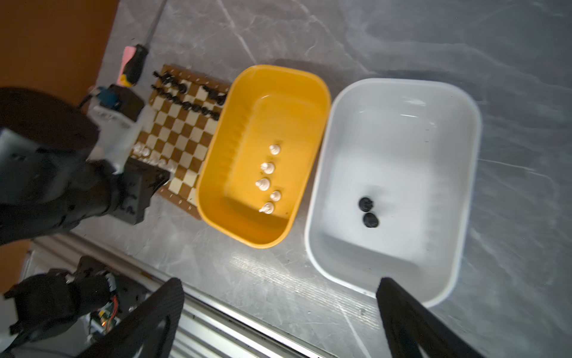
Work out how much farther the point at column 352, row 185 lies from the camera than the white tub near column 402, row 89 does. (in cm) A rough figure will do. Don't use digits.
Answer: five centimetres
